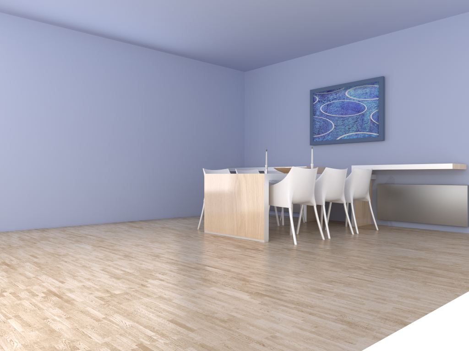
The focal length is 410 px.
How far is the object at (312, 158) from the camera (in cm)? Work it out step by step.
Edge pixels: (312, 146), (312, 168)
Physical size ≈ 27.5 cm
Size in the image = 168 − 146 = 22 px
Depth = focal length × physical size / size in the image = 410 × 27.5 / 22 = 512.5 cm
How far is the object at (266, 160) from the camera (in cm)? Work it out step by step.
Edge pixels: (267, 150), (266, 173)
Physical size ≈ 32.2 cm
Size in the image = √((267 − 266)² + (173 − 150)²) = 23 px
Depth = focal length × physical size / size in the image = 410 × 32.2 / 23 = 574.0 cm
